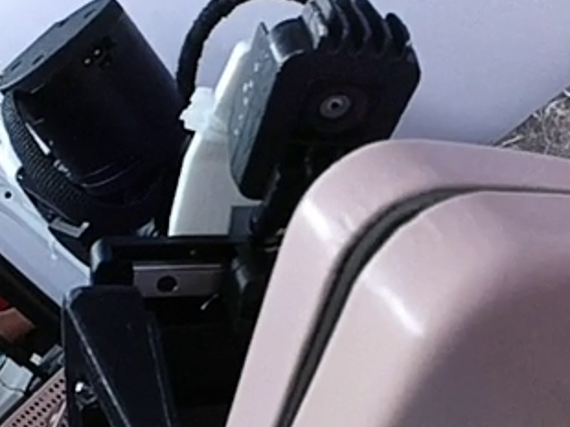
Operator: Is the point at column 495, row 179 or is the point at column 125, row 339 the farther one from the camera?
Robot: the point at column 125, row 339
